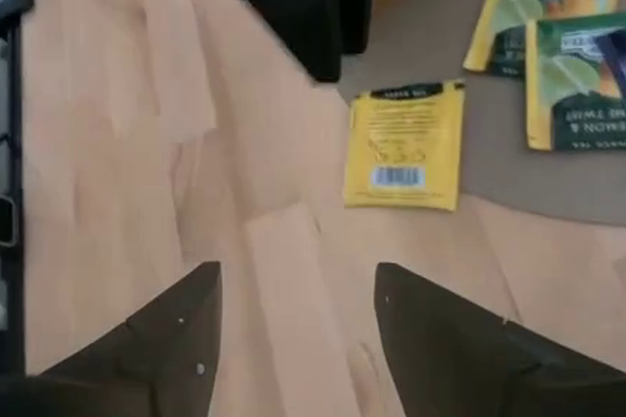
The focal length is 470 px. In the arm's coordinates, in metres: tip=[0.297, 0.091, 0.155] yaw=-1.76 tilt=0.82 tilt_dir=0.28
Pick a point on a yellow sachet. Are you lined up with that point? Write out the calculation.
Yellow sachet: at (405, 118)
Going straight down, the gripper lands at: (415, 335)
Error right in the picture ≈ 0.009 m (measured parallel to the ground, though from here the point appears left of the landing spot)
Error up in the picture ≈ 0.123 m
Picture right, in the arm's axes = (cos(yaw), sin(yaw)) = (cos(-1.76), sin(-1.76)) = (-0.188, -0.982)
Picture up, in the arm's axes = (-sin(yaw), cos(yaw)) = (0.982, -0.188)
Move = error right · picture right + error up · picture up = 0.009 · (-0.188, -0.982) + 0.123 · (0.982, -0.188) = (0.119, -0.032) m
Target = tip + move = (0.297, 0.091) + (0.119, -0.032) = (0.416, 0.059) m
Distance to move = √(0.119² + (-0.032)²) = 0.123 m
Lined up (within 0.02 m)? 0.123 ≥ 0.02, so no
